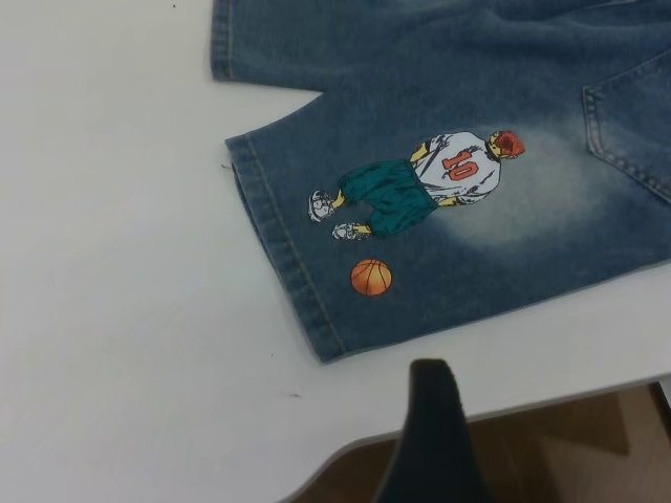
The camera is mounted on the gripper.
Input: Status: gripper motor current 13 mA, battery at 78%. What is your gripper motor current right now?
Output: My gripper motor current is 13 mA.
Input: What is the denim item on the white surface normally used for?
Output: It is a pair of shorts, normally worn as clothing on the lower body.
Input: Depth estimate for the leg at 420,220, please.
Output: around 443 mm
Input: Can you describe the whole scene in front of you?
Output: A pair of blue denim shorts lies flat on a white surface, decorated with a figure in a white number 10 shirt and green shorts, with an orange basketball nearby. A dark, blurry shape reaches in from the bottom edge, probably part of the gripper. Beyond the edge of the white surface, a brown area is visible below.
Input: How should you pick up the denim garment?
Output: Pinch a fold of the fabric firmly, such as at a hem, and lift slowly so it doesn't slip or drag.
